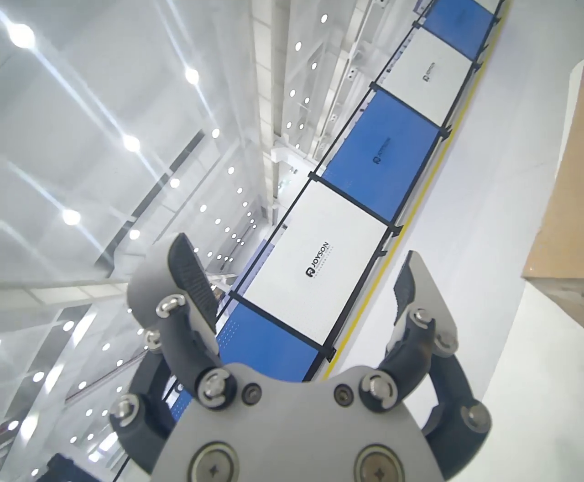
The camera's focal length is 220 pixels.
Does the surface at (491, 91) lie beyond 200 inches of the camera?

no

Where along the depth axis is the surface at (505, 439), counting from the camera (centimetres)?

Depth: 21.9 centimetres.

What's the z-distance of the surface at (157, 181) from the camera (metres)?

It's roughly 8.992 metres from the lens.

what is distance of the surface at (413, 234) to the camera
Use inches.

Depth: 80.8 inches.

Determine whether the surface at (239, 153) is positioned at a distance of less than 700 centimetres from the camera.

no

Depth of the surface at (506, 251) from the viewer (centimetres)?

The depth is 104.7 centimetres.

